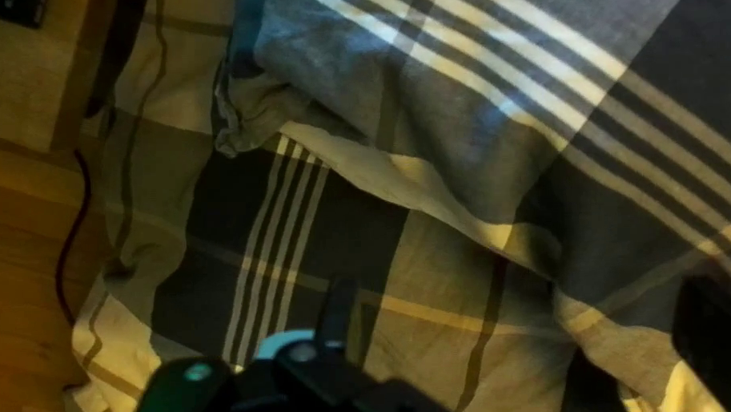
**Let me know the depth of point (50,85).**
Estimated at 12.4 in.

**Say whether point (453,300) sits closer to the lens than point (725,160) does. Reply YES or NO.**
NO

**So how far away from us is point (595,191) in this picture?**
8.3 in, roughly.

